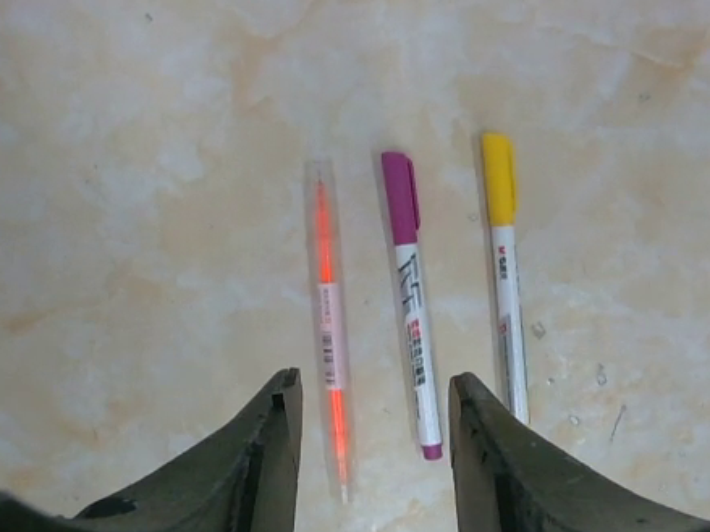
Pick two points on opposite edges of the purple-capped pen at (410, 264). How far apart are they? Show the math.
Actual size ≈ 14.0 cm
Opposite edges: (396, 152), (436, 459)
Size in pixels = √((436 − 396)² + (459 − 152)²) = 310 px
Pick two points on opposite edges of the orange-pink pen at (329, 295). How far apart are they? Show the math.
Actual size ≈ 15.9 cm
Opposite edges: (320, 161), (345, 502)
Size in pixels = √((345 − 320)² + (502 − 161)²) = 342 px
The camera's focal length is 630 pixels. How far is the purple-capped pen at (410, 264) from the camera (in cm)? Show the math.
Distance = focal length × actual size / size in pixels = 630 × 14.0 / 310 = 28.5 cm
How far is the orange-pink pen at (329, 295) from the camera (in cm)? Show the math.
Distance = focal length × actual size / size in pixels = 630 × 15.9 / 342 = 29.3 cm
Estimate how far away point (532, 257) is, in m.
0.30
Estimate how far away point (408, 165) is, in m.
0.28
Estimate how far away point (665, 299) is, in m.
0.30
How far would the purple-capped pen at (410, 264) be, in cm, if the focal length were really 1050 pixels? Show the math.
Distance = focal length × actual size / size in pixels = 1050 × 14.0 / 310 = 47.4 cm
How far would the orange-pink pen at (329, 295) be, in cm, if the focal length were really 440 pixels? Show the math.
Distance = focal length × actual size / size in pixels = 440 × 15.9 / 342 = 20.5 cm
